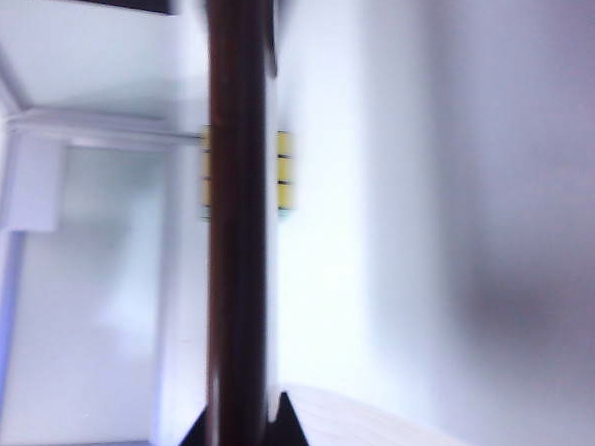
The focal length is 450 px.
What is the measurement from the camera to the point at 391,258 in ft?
0.59

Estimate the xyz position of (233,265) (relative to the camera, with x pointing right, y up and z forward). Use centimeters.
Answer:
(-1.1, -0.7, 7.8)

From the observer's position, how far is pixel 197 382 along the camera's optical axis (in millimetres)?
802

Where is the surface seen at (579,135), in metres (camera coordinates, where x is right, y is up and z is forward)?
(0.059, 0.018, 0.095)

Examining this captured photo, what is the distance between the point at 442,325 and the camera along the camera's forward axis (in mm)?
144

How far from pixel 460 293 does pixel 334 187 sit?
0.12 meters

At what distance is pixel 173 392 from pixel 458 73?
2.556 ft

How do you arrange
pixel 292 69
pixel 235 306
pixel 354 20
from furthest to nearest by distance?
pixel 292 69 > pixel 354 20 > pixel 235 306

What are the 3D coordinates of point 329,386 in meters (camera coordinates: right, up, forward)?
(0.017, -0.089, 0.247)

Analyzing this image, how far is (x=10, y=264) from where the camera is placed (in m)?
0.78

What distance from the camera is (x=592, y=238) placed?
92mm

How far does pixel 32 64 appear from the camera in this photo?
70.3cm

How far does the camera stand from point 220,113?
3.10 inches

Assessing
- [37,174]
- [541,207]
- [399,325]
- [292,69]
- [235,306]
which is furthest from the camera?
[37,174]

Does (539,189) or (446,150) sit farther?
(446,150)

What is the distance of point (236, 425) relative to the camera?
0.254ft

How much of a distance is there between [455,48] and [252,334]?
10.8 cm

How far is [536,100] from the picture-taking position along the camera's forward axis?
0.349 feet

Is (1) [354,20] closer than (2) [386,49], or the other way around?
(2) [386,49]

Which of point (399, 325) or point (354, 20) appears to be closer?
point (399, 325)

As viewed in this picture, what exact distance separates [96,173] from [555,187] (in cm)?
90.1

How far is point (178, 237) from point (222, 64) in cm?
82.1

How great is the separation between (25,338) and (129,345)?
0.17 metres
